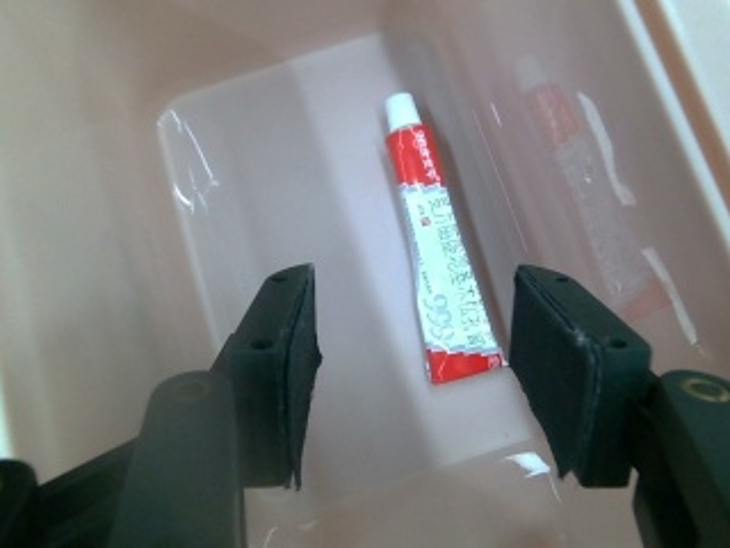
need distance the spot at pixel 92,195 to the spot at pixel 338,99
a) 19.7cm b) 12.2cm c) 31.8cm d) 7.6cm
b) 12.2cm
Give me the depth of the spot at pixel 544,377.
a) 8.7cm b) 41.8cm c) 91.7cm d) 19.0cm
a) 8.7cm
depth of the spot at pixel 92,195
a) 54.5cm b) 30.2cm c) 16.8cm d) 98.2cm
c) 16.8cm
What's the camera depth reading for the spot at pixel 62,224?
a) 8.3cm b) 14.4cm
b) 14.4cm
quick q: the spot at pixel 96,234 farther from cam than the spot at pixel 338,99?
a) No b) Yes
a) No
How far is it from the spot at pixel 96,234 over to the spot at pixel 544,377?
a) 28.5cm b) 14.4cm
b) 14.4cm
